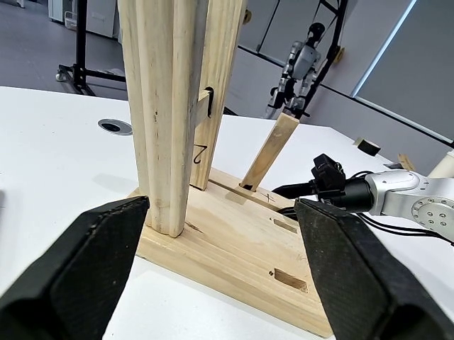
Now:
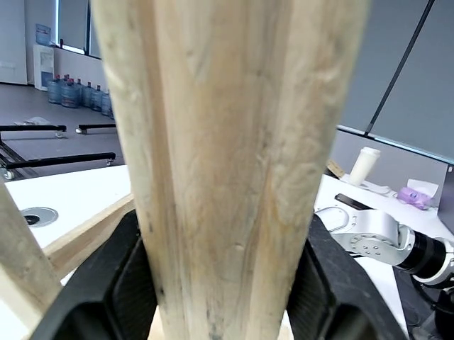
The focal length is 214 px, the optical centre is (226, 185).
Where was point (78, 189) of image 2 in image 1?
hidden
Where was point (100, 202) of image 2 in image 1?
hidden
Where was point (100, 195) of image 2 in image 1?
hidden
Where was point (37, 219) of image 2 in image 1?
[119, 129]
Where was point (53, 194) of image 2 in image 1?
hidden
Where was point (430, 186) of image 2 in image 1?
out of view
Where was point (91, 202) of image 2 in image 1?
hidden
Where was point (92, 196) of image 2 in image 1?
hidden
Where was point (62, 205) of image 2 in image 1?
hidden
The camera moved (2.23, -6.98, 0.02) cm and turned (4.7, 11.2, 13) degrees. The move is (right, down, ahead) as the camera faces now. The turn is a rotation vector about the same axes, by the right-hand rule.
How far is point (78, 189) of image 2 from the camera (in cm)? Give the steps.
Same point in image 1: hidden, so can't triangulate
Estimated depth ~ 43.8 cm
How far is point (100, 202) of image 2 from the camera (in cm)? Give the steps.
Same point in image 1: hidden, so can't triangulate
Estimated depth ~ 41.7 cm
